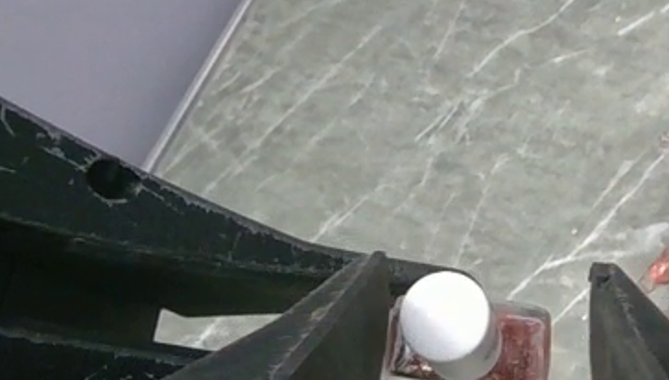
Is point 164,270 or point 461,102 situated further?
point 461,102

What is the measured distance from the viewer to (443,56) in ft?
1.786

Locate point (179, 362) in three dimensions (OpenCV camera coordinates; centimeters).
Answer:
(-2.7, 3.1, 15.4)

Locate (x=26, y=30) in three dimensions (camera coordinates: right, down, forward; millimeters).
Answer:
(-219, -118, 646)

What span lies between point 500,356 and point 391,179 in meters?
0.375

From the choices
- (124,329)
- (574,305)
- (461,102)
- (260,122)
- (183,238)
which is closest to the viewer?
(183,238)

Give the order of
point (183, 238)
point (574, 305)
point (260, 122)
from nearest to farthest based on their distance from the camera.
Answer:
1. point (183, 238)
2. point (574, 305)
3. point (260, 122)

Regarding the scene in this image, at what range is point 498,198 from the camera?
482 millimetres

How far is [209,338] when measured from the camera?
0.587 meters

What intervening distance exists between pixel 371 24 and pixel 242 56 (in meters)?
0.124

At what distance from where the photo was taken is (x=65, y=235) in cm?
14.9

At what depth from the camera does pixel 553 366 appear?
42.7cm

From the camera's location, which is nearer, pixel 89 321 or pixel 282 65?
pixel 89 321

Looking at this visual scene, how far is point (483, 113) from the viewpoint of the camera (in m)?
0.509

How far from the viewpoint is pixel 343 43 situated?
0.604m

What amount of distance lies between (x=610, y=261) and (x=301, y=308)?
34.4 centimetres

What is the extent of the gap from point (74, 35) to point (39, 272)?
54.0 centimetres

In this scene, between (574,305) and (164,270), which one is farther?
(574,305)

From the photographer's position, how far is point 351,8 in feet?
2.012

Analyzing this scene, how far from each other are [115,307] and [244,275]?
0.031m

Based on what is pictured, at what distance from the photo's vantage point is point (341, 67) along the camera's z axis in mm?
598

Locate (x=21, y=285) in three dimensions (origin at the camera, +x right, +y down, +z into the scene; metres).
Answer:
(-0.055, 0.017, 0.162)
